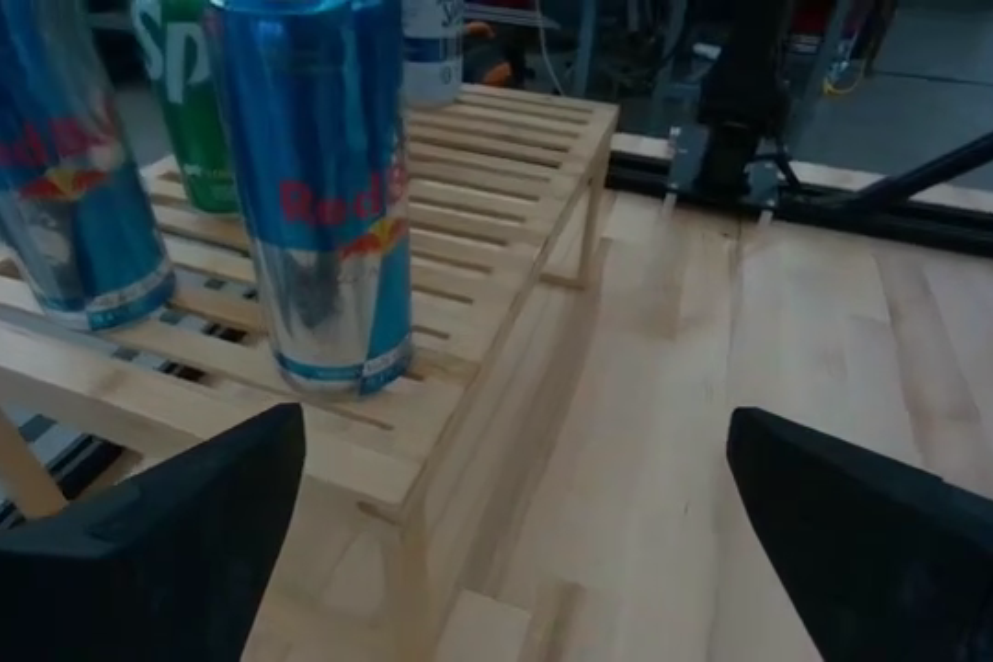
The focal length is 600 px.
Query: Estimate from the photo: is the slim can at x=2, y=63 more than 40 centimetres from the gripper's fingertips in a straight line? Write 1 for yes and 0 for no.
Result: 0
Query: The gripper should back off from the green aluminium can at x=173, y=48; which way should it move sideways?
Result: right
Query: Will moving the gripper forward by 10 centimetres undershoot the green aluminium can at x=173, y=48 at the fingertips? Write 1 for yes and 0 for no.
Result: 1
